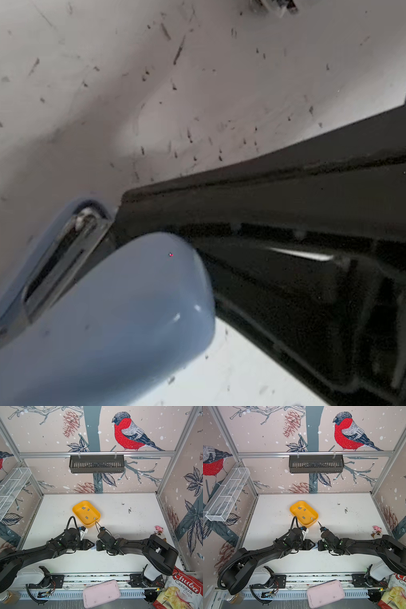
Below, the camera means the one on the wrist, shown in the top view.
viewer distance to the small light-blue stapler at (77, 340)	113 millimetres.
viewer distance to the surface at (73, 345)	113 millimetres.
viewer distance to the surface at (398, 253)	109 millimetres.
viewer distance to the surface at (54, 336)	115 millimetres.
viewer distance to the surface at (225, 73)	198 millimetres.
